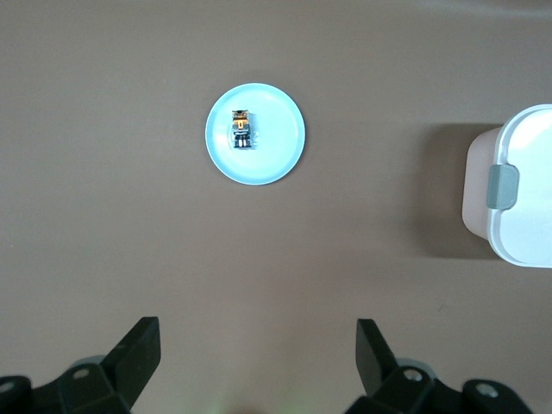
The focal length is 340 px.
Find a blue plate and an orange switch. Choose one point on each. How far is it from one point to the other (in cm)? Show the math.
Blue plate: at (280, 155), depth ≈ 63.1 cm
Orange switch: at (241, 129), depth ≈ 59.4 cm
Difference across the image ≈ 8.0 cm
Depth difference = 63.1 - 59.4 = 3.7 cm
Total distance = √(difference across the image² + depth difference²) = √(8.0² + 3.7²) = 8.8 cm
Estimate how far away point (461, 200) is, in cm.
63.7
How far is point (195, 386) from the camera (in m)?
0.702
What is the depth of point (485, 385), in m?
0.097
